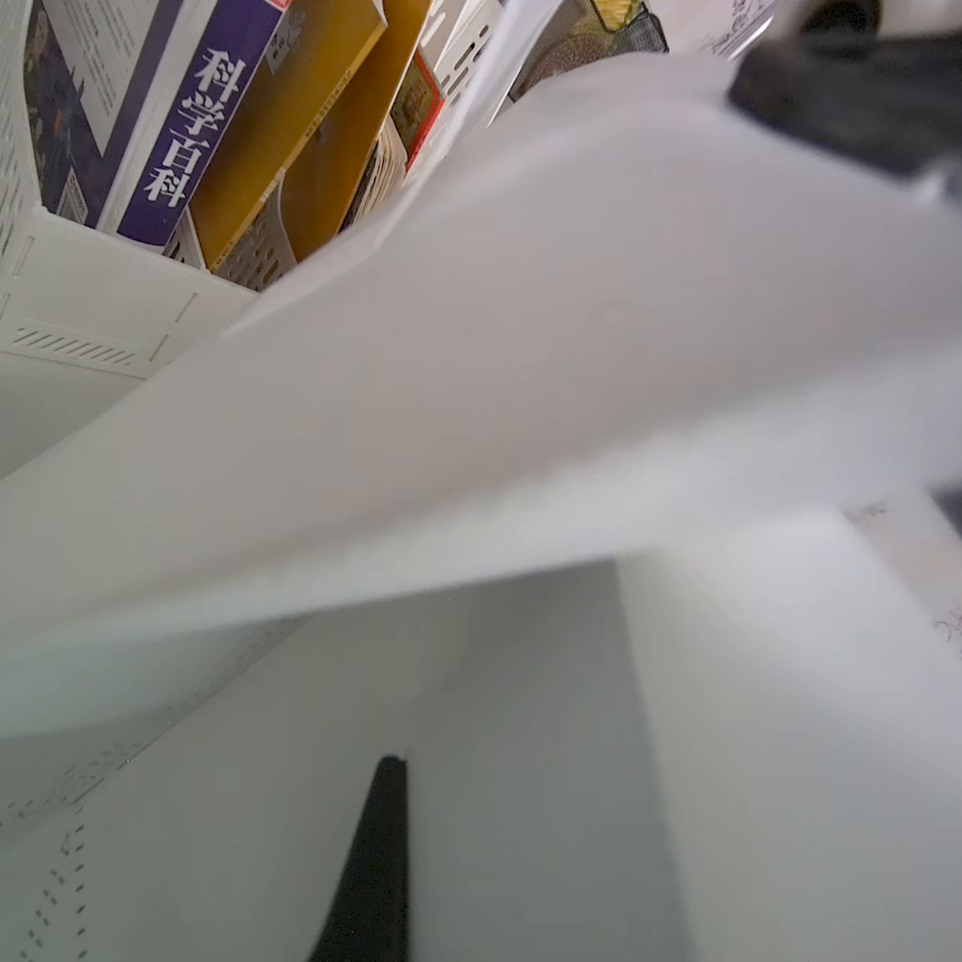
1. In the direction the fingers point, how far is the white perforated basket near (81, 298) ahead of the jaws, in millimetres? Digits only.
227
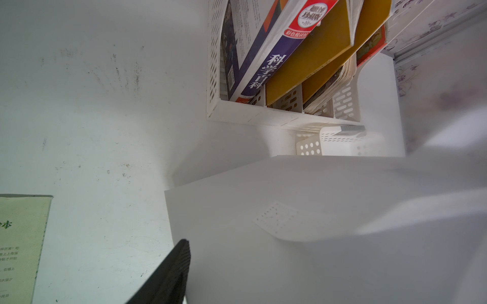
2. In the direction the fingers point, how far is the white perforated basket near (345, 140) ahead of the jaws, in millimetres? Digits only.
344
